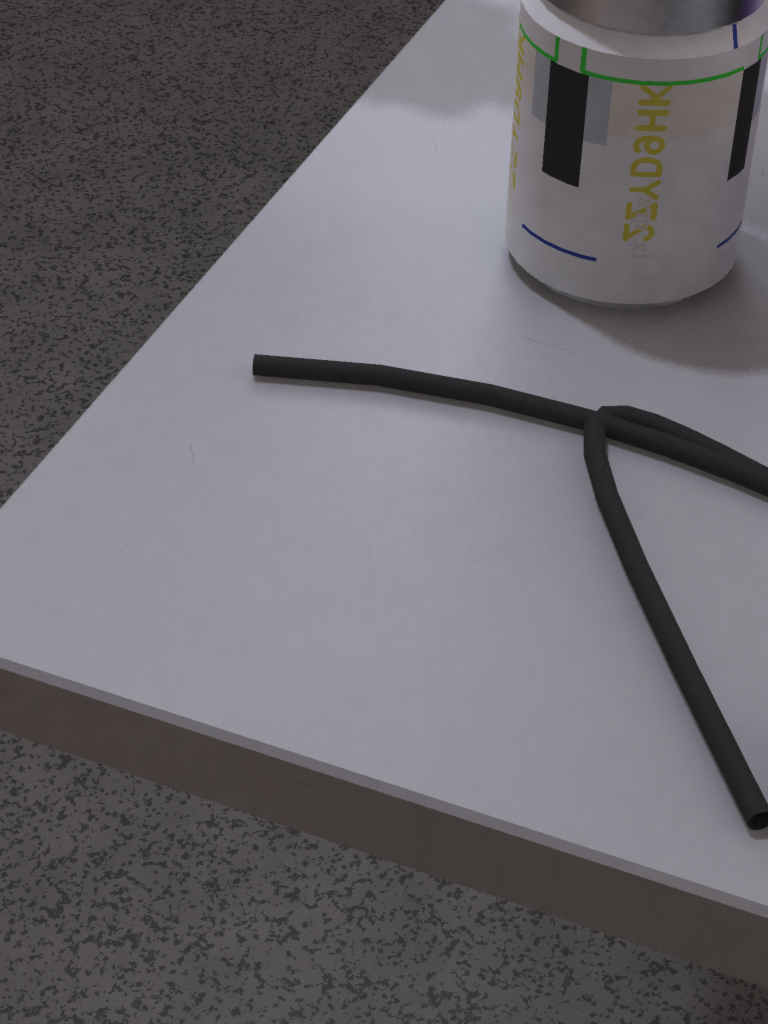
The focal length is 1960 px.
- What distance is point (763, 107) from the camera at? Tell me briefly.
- Maybe 30.3 inches.
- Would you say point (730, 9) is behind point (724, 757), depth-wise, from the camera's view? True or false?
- True.
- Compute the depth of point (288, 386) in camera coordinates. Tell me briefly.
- It's roughly 24.7 inches from the lens.
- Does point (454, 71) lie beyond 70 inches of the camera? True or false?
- False.
